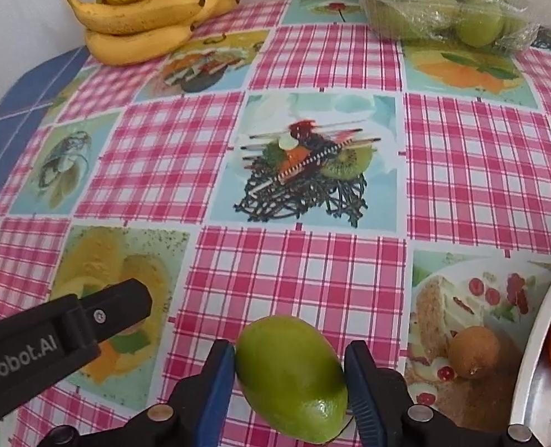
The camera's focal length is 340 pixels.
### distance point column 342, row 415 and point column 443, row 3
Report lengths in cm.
30.9

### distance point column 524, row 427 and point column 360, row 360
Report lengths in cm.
5.4

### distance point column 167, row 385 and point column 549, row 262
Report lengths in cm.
23.1

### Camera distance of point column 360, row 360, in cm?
9.5

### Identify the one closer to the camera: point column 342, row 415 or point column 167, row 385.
point column 342, row 415

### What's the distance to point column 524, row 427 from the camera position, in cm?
5.7

